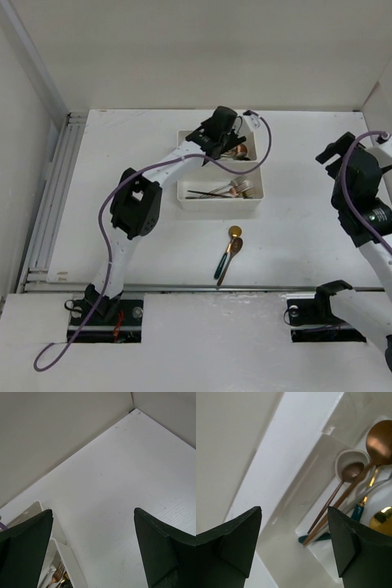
- Between the small copper spoon located at [351, 470] and the large copper spoon located at [386, 435], which is nearer the lens?
(A) the small copper spoon
(B) the large copper spoon
- B
- Say the depth of point [261, 485].
(A) 0.37 meters
(B) 0.70 meters
- A
- Point [315, 508] vs point [356, 403], which is nearer the lens?
(A) point [356, 403]
(B) point [315, 508]
- A
